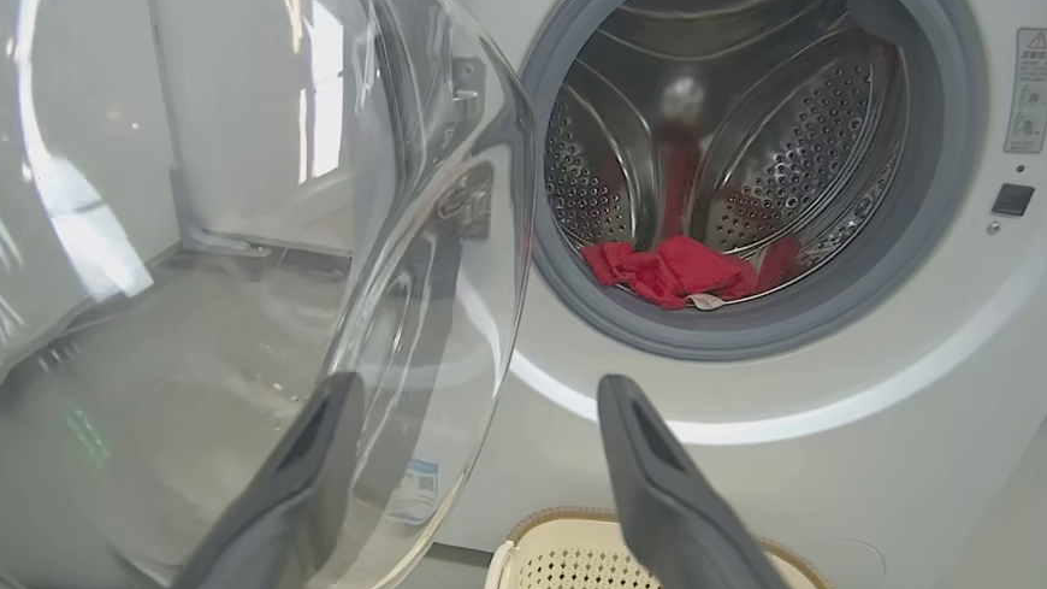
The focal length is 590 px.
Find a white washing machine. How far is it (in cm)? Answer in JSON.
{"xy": [852, 393], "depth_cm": 46.9}
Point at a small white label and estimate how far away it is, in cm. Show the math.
Position in the image: (1034, 37)
Opposite edges: (1026, 151), (1039, 29)
Apparent size = √((1039 − 1026)² + (151 − 29)²) = 123 px
True size ≈ 7.2 cm
Depth = focal length × true size / apparent size = 590 × 7.2 / 123 = 34.5 cm
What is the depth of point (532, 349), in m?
0.493
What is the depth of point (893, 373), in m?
0.455
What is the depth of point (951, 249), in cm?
40.3
